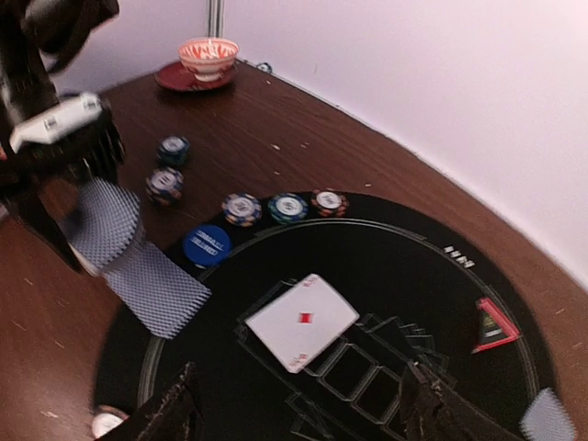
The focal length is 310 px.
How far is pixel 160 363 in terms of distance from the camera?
22.3 cm

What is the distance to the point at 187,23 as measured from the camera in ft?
1.98

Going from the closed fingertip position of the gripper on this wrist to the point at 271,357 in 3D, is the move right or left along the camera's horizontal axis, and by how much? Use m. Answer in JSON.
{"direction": "left", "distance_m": 0.024}

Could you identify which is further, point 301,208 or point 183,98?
point 183,98

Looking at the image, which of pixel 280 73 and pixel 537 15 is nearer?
pixel 537 15

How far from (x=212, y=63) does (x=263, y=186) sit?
265 millimetres

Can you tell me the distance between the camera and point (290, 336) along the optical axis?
0.26 metres

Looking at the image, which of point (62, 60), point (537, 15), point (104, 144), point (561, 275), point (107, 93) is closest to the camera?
point (104, 144)

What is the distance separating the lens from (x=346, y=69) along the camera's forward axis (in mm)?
519

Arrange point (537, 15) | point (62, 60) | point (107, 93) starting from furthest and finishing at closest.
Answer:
point (107, 93)
point (537, 15)
point (62, 60)

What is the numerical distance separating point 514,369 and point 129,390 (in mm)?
381

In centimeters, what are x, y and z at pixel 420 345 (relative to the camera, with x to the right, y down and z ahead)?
(11.9, 12.4, 27.1)

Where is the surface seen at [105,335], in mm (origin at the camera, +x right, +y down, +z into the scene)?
(-171, 104, 227)

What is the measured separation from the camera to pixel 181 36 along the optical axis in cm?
61.3

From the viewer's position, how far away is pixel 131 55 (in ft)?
1.77

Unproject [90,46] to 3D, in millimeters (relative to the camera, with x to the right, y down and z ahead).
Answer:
(-404, -334, 449)

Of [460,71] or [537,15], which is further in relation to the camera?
[460,71]

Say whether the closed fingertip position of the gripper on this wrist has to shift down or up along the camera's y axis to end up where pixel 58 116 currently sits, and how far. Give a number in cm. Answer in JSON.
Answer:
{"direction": "up", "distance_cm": 10.9}

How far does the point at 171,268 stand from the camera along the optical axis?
11.05 inches

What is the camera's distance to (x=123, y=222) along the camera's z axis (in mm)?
190

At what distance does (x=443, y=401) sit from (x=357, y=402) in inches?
7.78

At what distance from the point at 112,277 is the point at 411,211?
35.7 cm

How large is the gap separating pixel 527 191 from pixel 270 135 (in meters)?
0.41

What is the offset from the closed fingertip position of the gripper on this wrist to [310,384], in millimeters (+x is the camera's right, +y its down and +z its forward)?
(9, 84, 143)

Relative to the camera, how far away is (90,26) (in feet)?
0.49

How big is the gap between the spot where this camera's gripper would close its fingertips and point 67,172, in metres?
0.14

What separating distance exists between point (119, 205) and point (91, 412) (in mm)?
176
